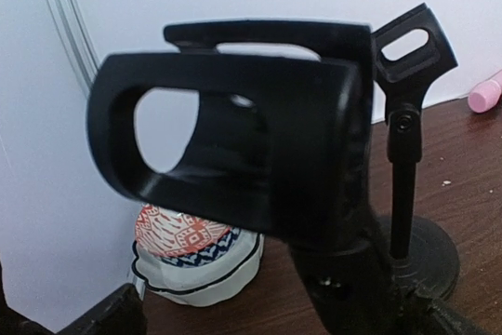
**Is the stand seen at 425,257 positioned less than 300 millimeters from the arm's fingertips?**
Yep.

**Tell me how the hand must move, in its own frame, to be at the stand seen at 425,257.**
Right: 132 millimeters, down: 98 millimeters, forward: 113 millimeters.

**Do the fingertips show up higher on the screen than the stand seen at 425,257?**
Nope.

